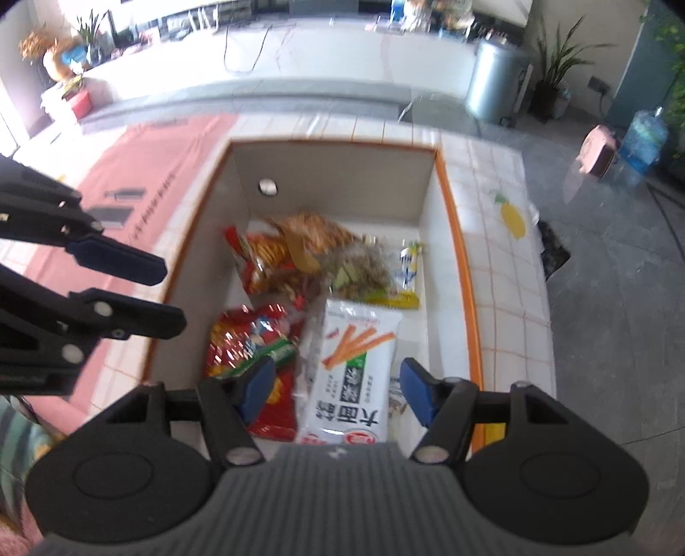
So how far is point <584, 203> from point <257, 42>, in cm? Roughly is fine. Around 172 centimeters, point to point.
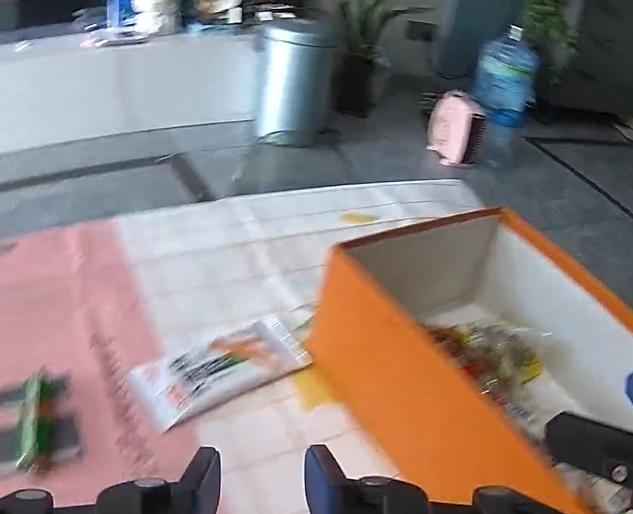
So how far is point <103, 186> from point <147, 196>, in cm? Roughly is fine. Around 14 centimeters, point to point.
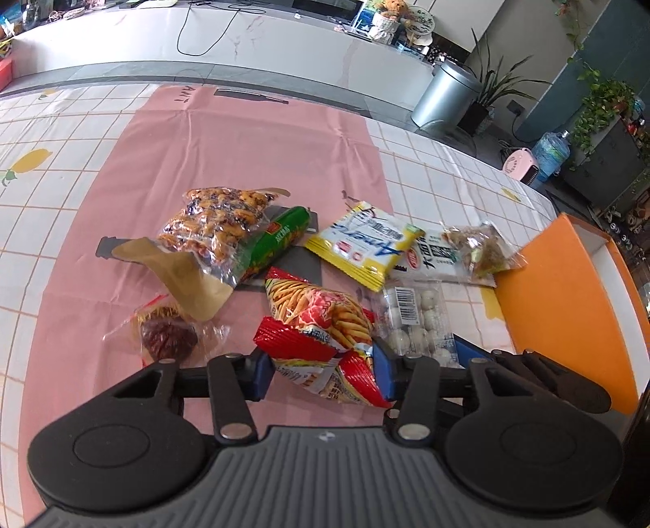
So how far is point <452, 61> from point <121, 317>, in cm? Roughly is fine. Around 194 centimeters, point to point.
